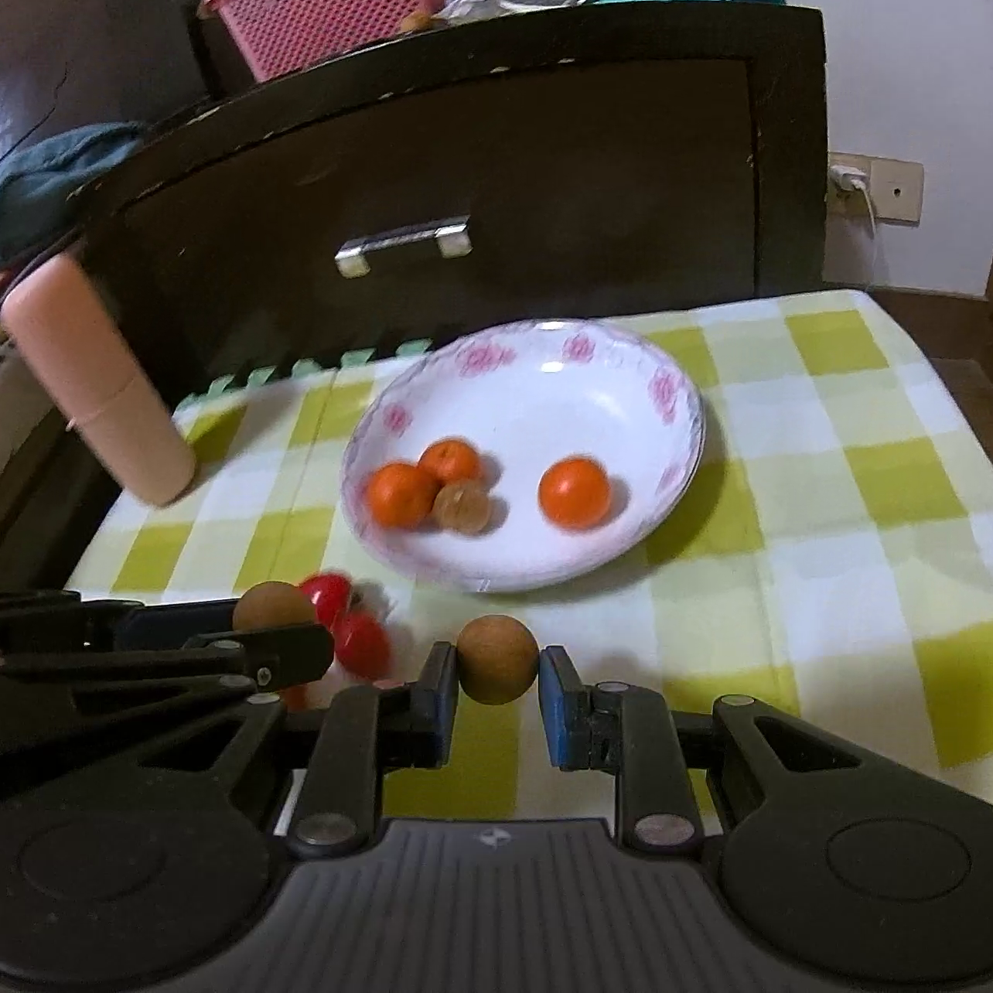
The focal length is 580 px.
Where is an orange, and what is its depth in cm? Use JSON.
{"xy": [576, 495], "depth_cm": 23.9}
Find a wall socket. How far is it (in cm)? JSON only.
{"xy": [895, 185], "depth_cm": 50.9}
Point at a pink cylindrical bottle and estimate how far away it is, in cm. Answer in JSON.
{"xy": [56, 321], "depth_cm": 23.8}
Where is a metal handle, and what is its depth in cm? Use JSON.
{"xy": [452, 237], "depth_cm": 31.5}
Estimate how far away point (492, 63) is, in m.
0.24
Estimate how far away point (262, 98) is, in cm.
25.8
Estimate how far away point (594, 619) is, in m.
0.24
